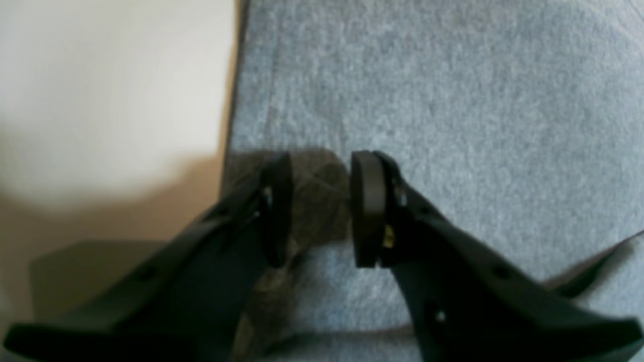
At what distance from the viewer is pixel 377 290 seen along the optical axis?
124 millimetres

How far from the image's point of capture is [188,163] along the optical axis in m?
0.106

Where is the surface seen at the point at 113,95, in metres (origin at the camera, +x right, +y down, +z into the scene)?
(-0.080, -0.033, 0.102)

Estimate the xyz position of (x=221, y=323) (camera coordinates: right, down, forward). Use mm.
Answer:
(-29, 38, 74)

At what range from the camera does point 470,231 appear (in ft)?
0.456

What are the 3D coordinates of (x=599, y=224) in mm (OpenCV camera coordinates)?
(165, 25, 163)

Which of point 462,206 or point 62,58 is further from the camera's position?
point 462,206

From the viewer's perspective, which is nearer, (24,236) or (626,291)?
(24,236)

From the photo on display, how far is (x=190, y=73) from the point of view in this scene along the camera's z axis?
0.107 metres

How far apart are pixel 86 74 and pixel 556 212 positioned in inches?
9.20

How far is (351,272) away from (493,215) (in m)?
0.083

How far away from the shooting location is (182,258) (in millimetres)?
61

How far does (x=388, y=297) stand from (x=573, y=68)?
17.0 cm

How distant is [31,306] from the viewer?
0.094 meters

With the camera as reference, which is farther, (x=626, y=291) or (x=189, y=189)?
(x=626, y=291)

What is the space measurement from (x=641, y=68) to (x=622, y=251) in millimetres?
121

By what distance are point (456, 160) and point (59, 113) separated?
6.60 inches

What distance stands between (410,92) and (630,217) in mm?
170

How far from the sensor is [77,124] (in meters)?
0.099

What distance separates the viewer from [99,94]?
0.331 ft

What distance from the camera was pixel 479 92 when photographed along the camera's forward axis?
0.141 m
